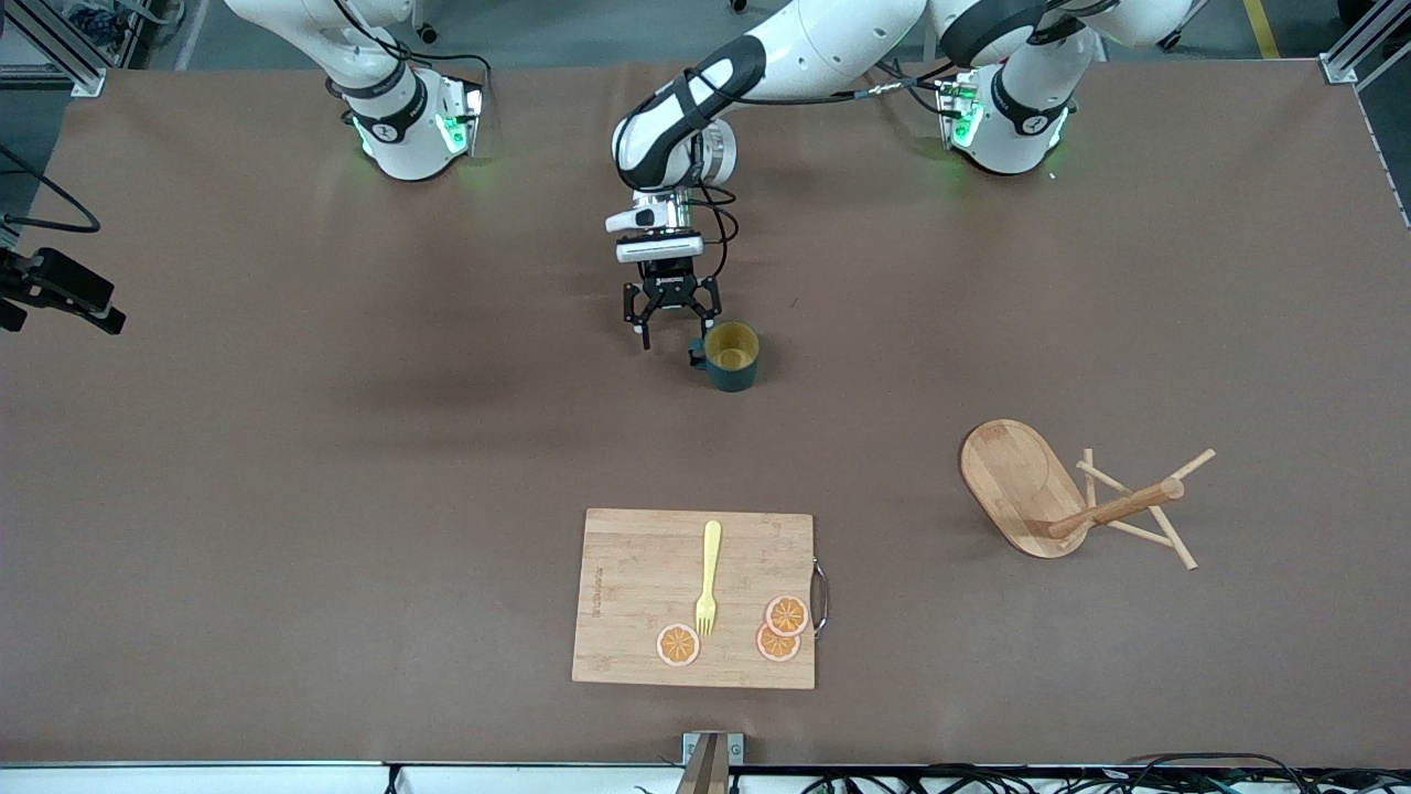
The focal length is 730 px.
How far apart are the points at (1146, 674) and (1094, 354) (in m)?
0.475
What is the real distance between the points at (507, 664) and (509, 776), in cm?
14.1
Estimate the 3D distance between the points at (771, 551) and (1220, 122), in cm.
113.8
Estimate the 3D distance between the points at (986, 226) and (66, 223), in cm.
158.7
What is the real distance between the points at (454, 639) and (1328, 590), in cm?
122.3
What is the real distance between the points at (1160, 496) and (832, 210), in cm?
69.0
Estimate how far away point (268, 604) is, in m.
1.037
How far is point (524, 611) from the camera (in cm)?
103.1
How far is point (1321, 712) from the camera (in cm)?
95.8
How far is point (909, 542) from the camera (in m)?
1.053
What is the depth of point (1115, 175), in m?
1.272
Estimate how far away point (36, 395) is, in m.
1.156
